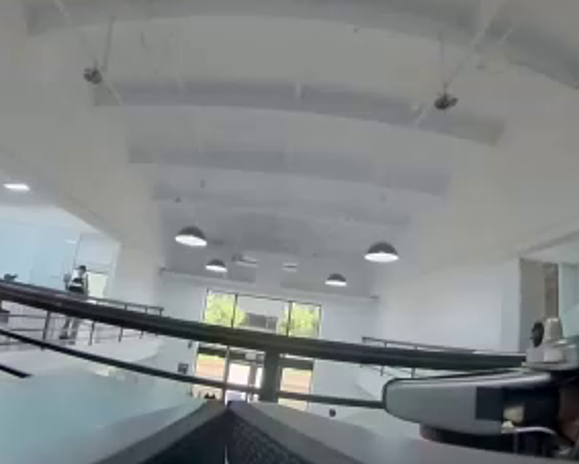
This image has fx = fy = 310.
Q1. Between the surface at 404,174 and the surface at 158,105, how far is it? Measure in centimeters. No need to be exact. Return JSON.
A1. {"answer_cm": 374}

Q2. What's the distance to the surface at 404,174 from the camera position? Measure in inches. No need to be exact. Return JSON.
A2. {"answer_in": 190}

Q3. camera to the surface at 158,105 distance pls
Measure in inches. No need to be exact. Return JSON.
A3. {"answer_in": 144}

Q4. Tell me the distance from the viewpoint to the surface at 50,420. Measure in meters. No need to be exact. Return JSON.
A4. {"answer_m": 0.50}

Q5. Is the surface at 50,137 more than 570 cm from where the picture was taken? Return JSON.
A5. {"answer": false}

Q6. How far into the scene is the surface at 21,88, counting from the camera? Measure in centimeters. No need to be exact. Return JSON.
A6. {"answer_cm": 237}

